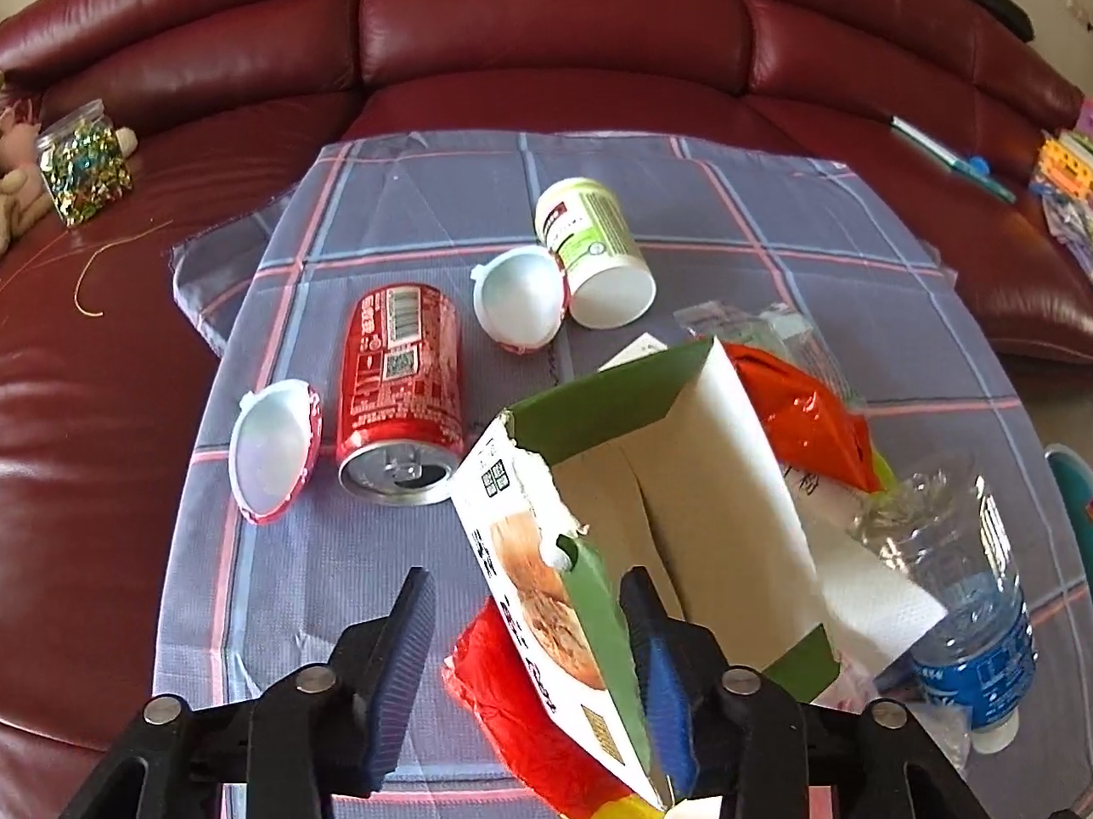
[INFO] width across the red can: 5.1 centimeters
[INFO] the red can max extent: 10.2 centimeters
[INFO] viewer distance to the red plastic bag located at <484, 670>: 16.9 centimeters
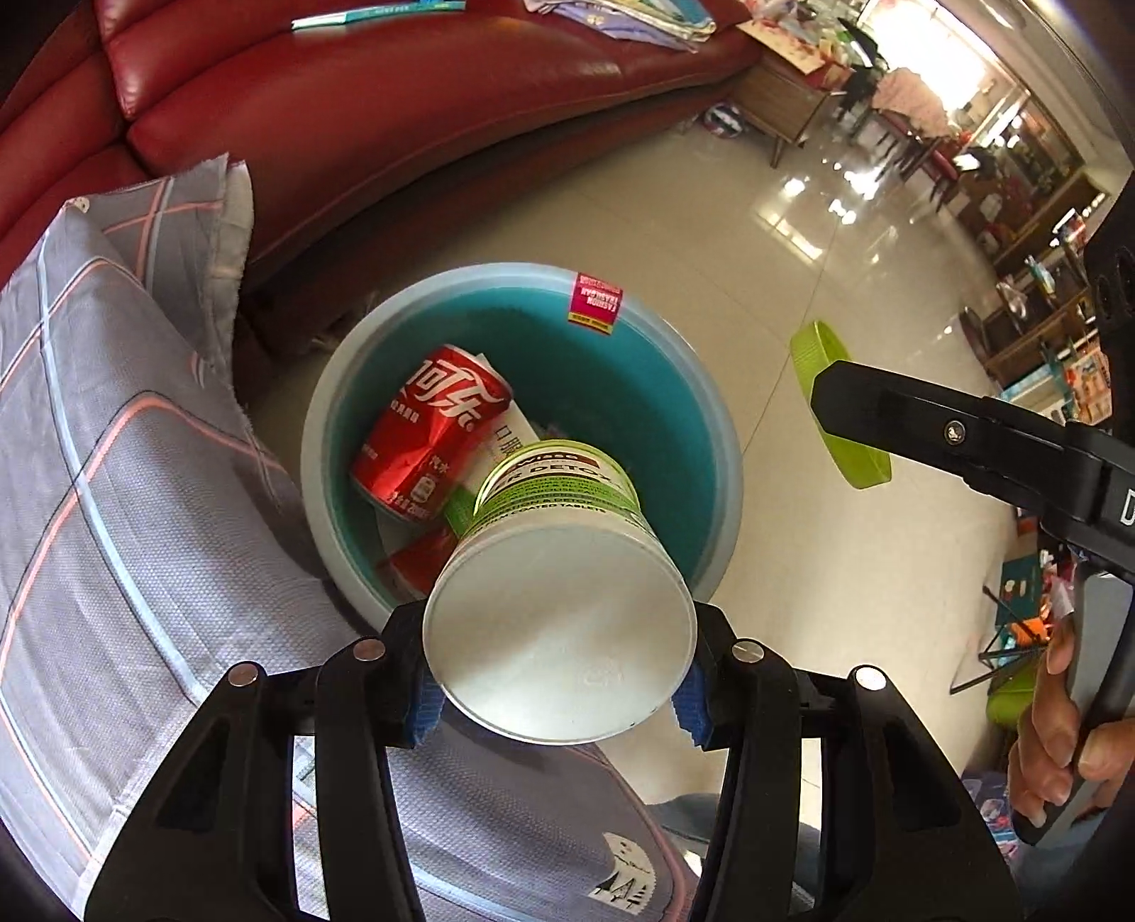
[INFO] viewer distance to the red can: 21.5 centimeters
